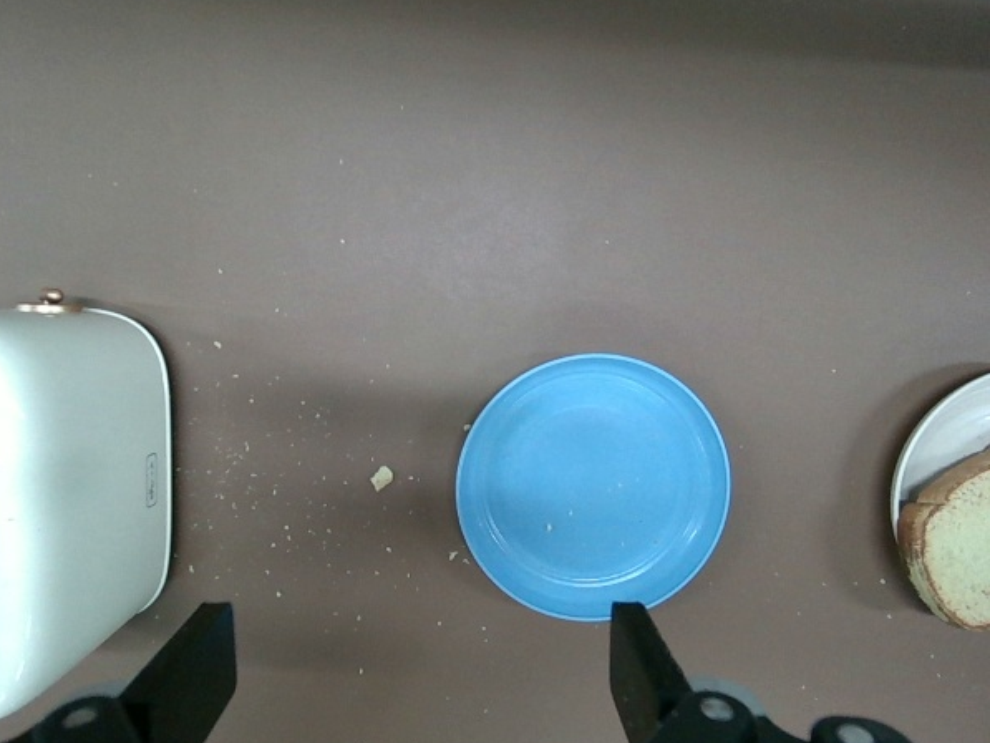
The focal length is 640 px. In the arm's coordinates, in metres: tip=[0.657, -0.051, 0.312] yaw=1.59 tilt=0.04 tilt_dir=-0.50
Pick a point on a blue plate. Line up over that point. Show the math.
Blue plate: pixel (594, 483)
Where the gripper would land: (459, 404)
Error right in the picture ≈ 0.100 m
Error up in the picture ≈ -0.060 m
Picture right, in the arm's axes = (cos(yaw), sin(yaw)) = (cos(1.59), sin(1.59)) = (-0.019, 1.000)
Picture up, in the arm's axes = (-sin(yaw), cos(yaw)) = (-1.000, -0.019)
Move = error right * picture right + error up * picture up = 0.100 * (-0.019, 1.000) + (-0.060) * (-1.000, -0.019) = (0.058, 0.101) m
New position = tip + move = (0.657, -0.051) + (0.058, 0.101) = (0.715, 0.050) m
Distance to move = sqrt(0.058^2 + 0.101^2) = 0.116 m
Lined up to begin with (within 0.02 m)? 0.116 >= 0.02, so no
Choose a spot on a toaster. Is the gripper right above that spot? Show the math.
Toaster: pixel (48, 390)
Where the gripper would land: (459, 404)
Error right in the picture ≈ -0.215 m
Error up in the picture ≈ 0.036 m
Picture right, in the arm's axes = (cos(yaw), sin(yaw)) = (cos(1.59), sin(1.59)) = (-0.019, 1.000)
Picture up, in the arm's axes = (-sin(yaw), cos(yaw)) = (-1.000, -0.019)
Move = error right * picture right + error up * picture up = -0.215 * (-0.019, 1.000) + 0.036 * (-1.000, -0.019) = (-0.032, -0.216) m
New position = tip + move = (0.657, -0.051) + (-0.032, -0.216) = (0.625, -0.267) m
Distance to move = sqrt((-0.032)^2 + (-0.216)^2) = 0.218 m
Lined up (within 0.02 m)? 0.218 >= 0.02, so no
